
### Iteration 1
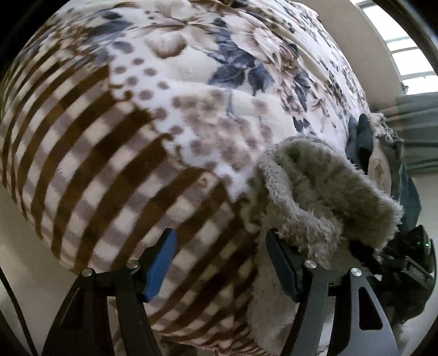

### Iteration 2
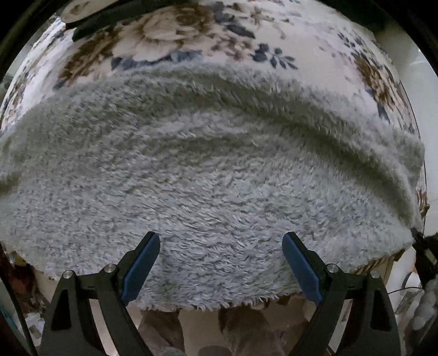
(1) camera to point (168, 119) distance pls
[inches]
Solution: Depth: 5.2 inches.
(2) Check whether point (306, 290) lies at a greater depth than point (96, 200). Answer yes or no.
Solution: No
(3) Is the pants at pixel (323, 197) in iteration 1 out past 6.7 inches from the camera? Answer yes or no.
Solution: No
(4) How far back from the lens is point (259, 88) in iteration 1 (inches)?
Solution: Close to 7.2 inches.
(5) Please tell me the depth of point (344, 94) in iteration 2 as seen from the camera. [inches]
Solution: That's 7.1 inches.
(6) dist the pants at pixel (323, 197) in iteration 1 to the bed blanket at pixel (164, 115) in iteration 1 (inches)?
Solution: Roughly 5.5 inches in a straight line.
